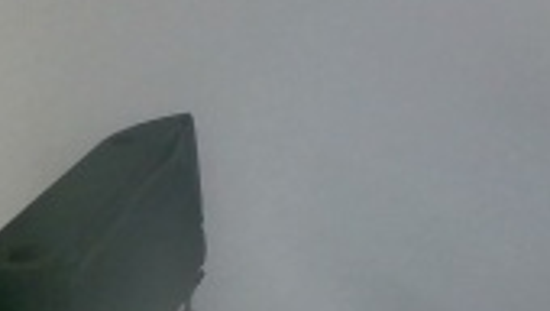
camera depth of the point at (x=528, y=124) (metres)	0.166
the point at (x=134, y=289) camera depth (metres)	0.080
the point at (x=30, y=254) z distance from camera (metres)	0.072
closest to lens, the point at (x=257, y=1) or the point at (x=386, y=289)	point at (x=386, y=289)
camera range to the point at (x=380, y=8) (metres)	0.206
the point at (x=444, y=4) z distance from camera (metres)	0.200
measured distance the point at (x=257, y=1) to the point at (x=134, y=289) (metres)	0.154
